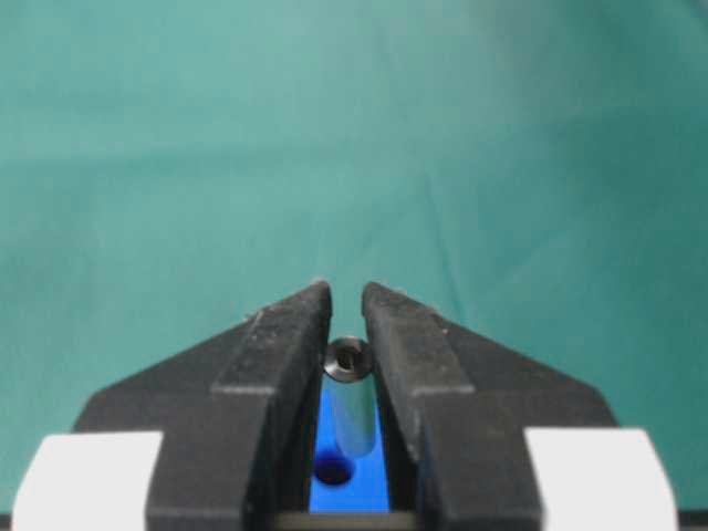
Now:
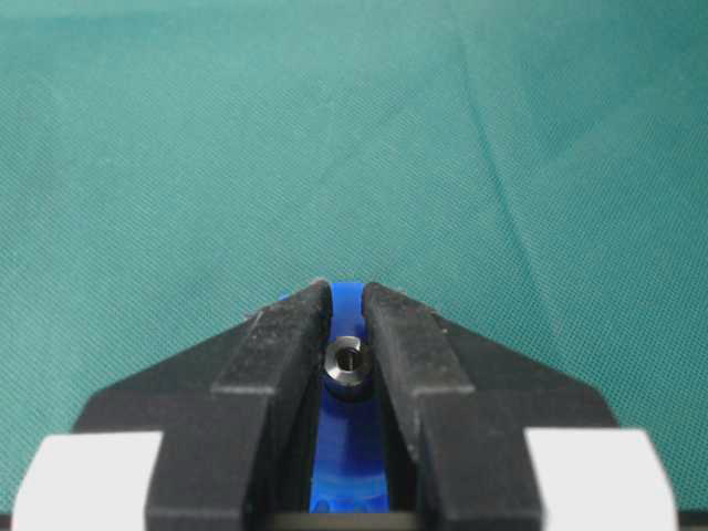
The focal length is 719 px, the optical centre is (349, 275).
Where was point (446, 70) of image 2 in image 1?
[415, 203]
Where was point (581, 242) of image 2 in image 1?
[525, 348]
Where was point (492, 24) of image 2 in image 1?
[454, 164]
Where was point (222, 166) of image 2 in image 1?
[232, 284]
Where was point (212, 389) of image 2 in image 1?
on the gripper
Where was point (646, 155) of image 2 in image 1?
[579, 274]
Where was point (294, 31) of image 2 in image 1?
[291, 170]
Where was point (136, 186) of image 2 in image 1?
[161, 301]
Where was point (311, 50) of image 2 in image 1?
[305, 186]
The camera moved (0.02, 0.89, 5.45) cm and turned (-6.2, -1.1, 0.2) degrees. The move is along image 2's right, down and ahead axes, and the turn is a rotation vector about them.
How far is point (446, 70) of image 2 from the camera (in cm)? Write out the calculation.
Match in image 1: (415, 203)
Lens distortion: small
With the camera's turn undone = (415, 203) rotated by (6.2, 1.1, -0.2) degrees = (430, 123)
Shift in y = 123 − 70 = 53 px
Pixels from centre = 123 − 275 = -152 px
Depth = (focal length × move down − pixels from centre × move ahead) / shift = (719 × 0.89 − (-152) × 5.45) / 53 = (639.91 − (-828.4)) / 53 = 1468.31 / 53 = 27.7 cm
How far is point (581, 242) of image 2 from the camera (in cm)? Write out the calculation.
Match in image 1: (525, 348)
Lens distortion: small
With the camera's turn undone = (525, 348) rotated by (6.2, 1.1, -0.2) degrees = (539, 269)
Shift in x = 539 − 581 = -42 px
Pixels from centre = 539 − 349 = 190 px
Depth = (focal length × move right − pixels from centre × move ahead) / shift = (719 × 0.02 − 190 × 5.45) / (-42) = (14.38 − 1035.5) / (-42) = -1021.12 / (-42) = 24.3 cm
